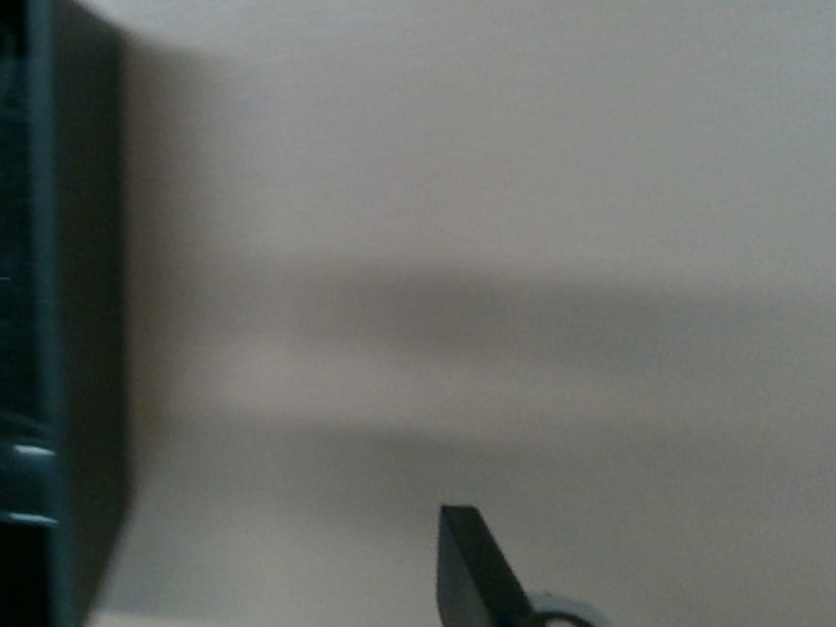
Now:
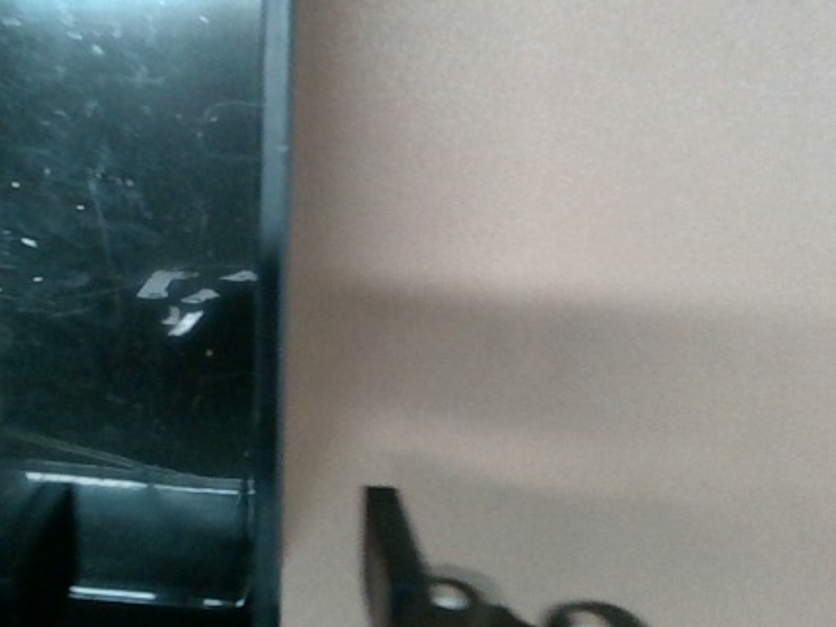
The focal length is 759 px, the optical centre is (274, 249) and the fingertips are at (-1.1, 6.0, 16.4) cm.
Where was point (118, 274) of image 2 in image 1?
[24, 319]
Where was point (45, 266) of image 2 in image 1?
out of view
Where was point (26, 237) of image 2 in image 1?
out of view
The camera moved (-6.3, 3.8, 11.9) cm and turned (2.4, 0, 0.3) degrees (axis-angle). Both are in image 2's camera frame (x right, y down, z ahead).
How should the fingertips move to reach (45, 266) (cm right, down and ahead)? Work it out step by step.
In image 1: out of view, so can't triangulate
Depth ≈ 20.3 cm
Right of the camera = (x − centre x) × depth ÷ focal length = (45 − 274) × 20.3 ÷ 759 = -6.1 cm
Down from the camera = (y − centre y) × depth ÷ focal length = (266 − 249) × 20.3 ÷ 759 = 0.5 cm
Offset = (right, down, depth) − fingertips = (-6.1, 0.5, 20.3) − (-1.1, 6.0, 16.4) = (-5.0, -5.5, 3.9) cm
Between the fingers? no
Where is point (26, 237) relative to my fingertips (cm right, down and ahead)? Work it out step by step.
In image 1: out of view, so can't triangulate
Depth ≈ 20.3 cm
Right of the camera = (x − centre x) × depth ÷ focal length = (26 − 274) × 20.3 ÷ 759 = -6.6 cm
Down from the camera = (y − centre y) × depth ÷ focal length = (237 − 249) × 20.3 ÷ 759 = -0.3 cm
Offset = (right, down, depth) − fingertips = (-6.6, -0.3, 20.3) − (-1.1, 6.0, 16.4) = (-5.5, -6.3, 3.9) cm
Between the fingers? no
